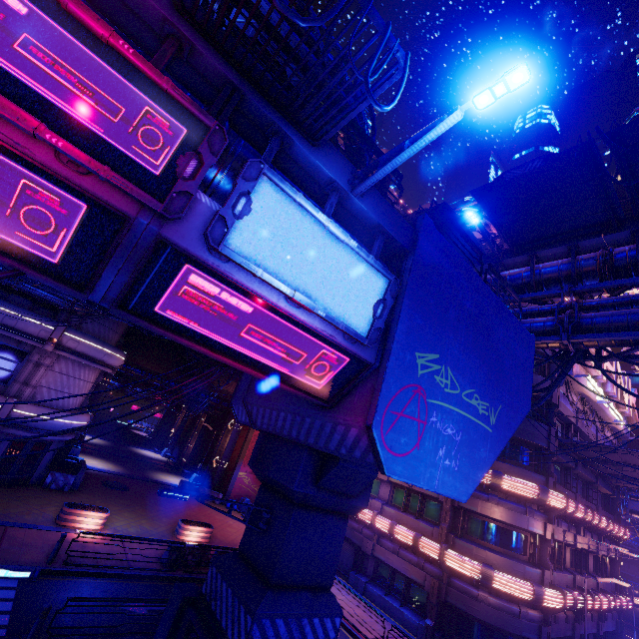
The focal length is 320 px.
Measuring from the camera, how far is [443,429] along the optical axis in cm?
762

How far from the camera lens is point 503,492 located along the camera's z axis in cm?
1842

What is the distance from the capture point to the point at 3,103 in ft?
10.9

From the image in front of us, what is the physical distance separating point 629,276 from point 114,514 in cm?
2911

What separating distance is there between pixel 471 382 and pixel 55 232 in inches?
365

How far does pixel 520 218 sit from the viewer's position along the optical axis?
14.0m

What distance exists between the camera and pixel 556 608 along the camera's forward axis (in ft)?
54.3

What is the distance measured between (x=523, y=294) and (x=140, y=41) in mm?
16265

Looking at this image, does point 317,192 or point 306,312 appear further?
point 317,192

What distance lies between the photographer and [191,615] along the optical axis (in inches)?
331

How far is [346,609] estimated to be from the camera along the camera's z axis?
17.9 meters

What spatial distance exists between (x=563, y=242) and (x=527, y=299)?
9.32 ft

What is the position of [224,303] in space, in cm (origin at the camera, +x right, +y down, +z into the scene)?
(-159, -28, 534)

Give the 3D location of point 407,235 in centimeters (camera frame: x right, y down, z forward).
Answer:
(214, -205, 775)

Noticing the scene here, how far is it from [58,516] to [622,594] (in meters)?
39.4

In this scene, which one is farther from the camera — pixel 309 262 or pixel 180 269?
pixel 309 262

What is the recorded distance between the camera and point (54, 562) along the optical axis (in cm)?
1313

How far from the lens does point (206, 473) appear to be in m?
33.8

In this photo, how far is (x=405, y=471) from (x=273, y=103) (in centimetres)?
750

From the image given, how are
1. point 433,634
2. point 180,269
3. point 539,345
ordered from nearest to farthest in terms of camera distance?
1. point 180,269
2. point 539,345
3. point 433,634

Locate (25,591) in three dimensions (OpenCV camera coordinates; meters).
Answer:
(-10.42, 9.64, 11.32)

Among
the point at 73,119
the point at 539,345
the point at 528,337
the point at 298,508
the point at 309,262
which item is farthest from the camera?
the point at 539,345
